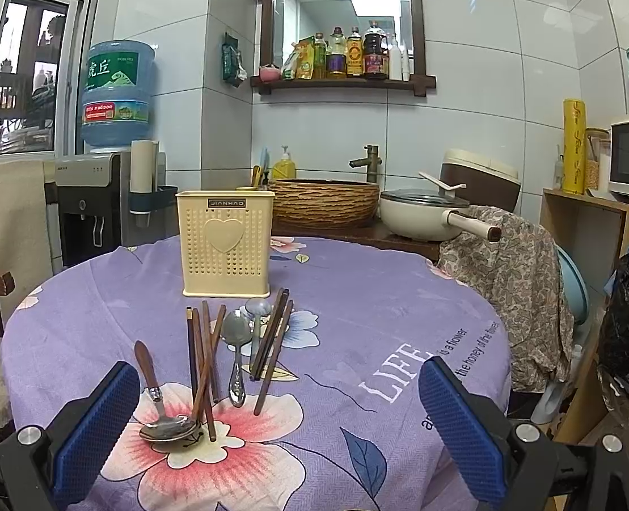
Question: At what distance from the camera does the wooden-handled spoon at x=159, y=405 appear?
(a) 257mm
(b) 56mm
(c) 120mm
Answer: a

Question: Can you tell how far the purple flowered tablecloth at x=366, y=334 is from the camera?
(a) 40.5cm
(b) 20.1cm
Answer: a

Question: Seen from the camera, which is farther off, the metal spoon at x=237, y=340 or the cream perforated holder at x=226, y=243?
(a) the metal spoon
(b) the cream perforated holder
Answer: b

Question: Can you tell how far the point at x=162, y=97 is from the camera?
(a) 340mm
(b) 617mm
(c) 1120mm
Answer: c

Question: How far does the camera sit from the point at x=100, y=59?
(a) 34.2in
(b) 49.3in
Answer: a

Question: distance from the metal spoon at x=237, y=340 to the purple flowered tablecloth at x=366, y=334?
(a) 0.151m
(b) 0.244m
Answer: a

